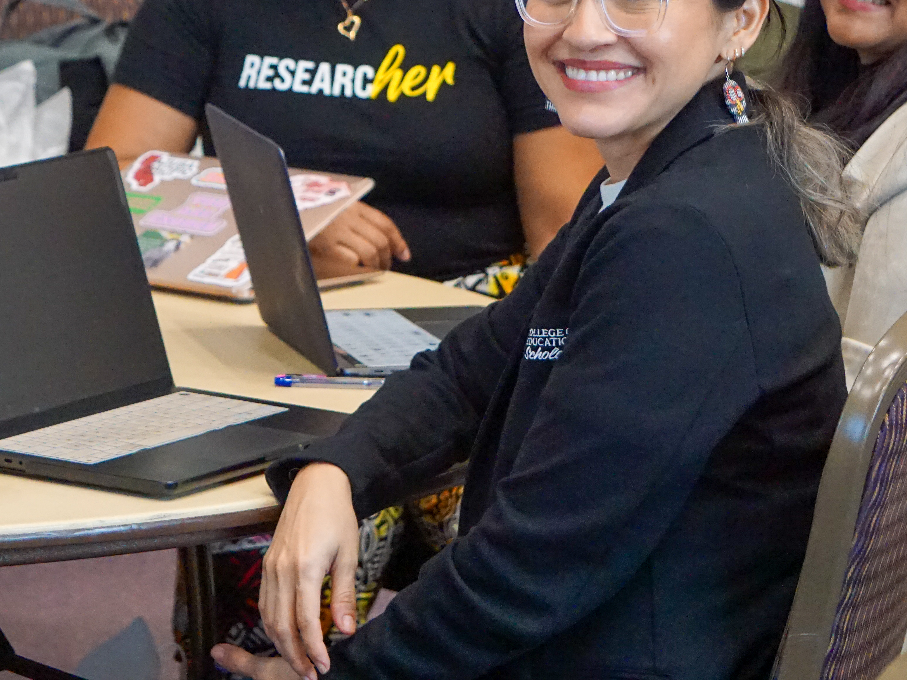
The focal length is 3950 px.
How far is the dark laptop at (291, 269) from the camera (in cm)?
353.5
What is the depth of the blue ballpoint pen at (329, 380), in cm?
346.2
